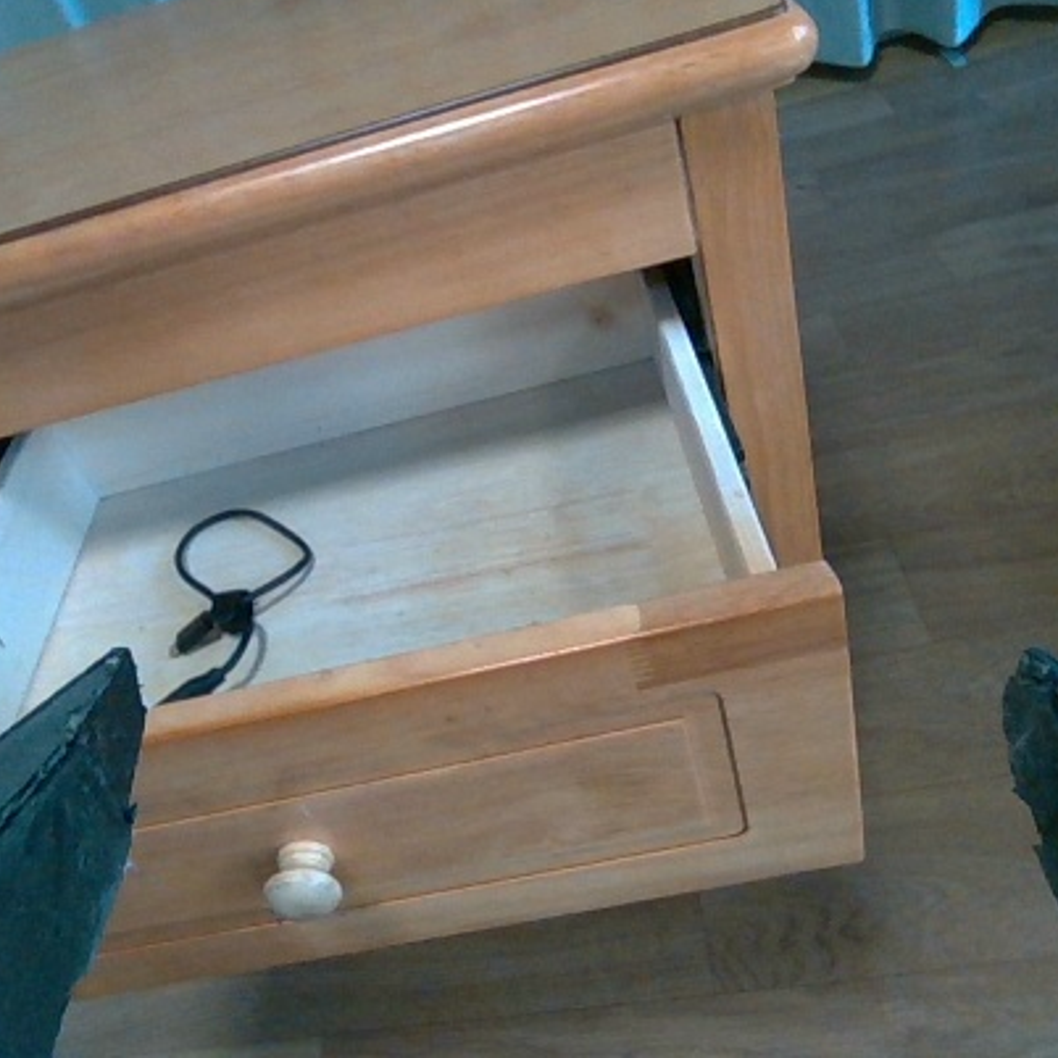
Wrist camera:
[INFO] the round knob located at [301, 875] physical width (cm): 2.2
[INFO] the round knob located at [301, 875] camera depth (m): 0.332
